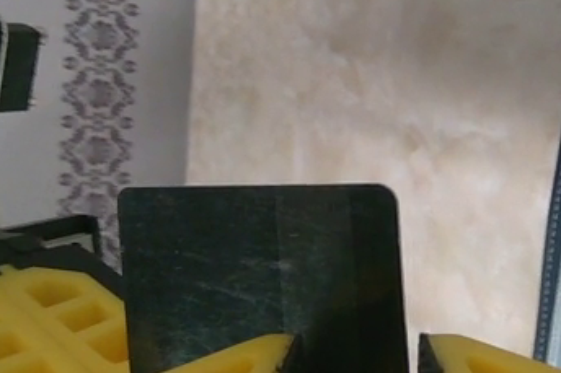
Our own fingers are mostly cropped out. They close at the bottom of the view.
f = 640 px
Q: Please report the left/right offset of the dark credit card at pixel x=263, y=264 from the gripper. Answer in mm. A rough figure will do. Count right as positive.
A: -15
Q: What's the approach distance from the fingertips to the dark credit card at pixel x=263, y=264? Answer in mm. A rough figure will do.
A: 11
